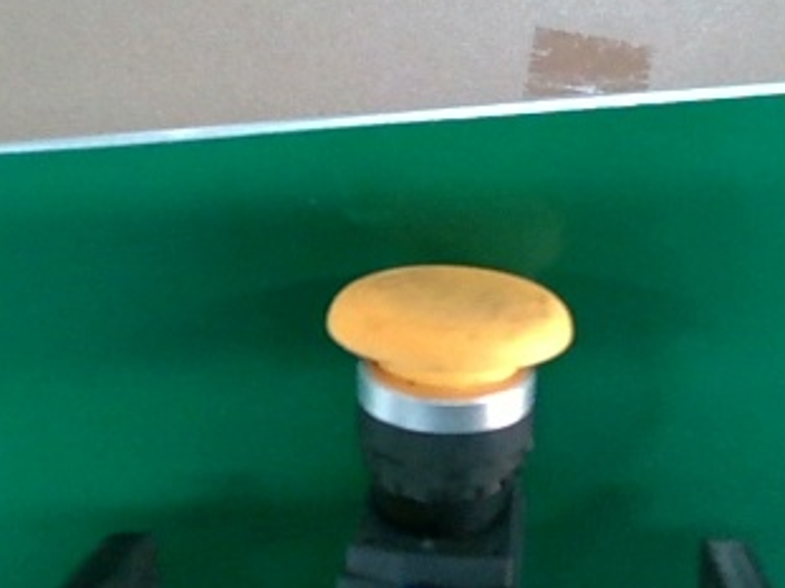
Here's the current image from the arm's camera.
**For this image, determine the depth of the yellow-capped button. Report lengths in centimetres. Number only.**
15.6

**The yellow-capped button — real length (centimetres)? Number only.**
3.9

